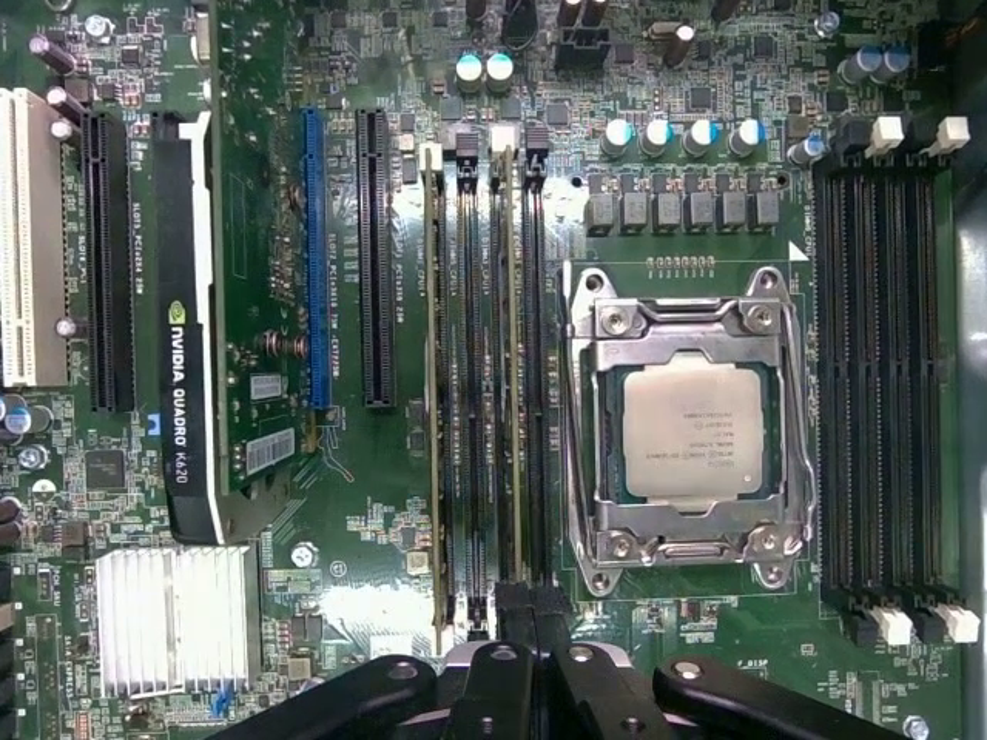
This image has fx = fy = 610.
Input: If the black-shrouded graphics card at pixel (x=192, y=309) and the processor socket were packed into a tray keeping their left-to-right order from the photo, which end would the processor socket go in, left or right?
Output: right
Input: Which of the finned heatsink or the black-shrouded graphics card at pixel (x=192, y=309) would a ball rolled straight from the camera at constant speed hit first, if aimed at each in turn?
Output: the black-shrouded graphics card
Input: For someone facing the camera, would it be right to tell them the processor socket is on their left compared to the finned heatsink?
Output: yes
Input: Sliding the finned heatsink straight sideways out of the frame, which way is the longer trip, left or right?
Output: right
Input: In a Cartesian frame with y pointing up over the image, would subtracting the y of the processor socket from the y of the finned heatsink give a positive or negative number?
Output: negative
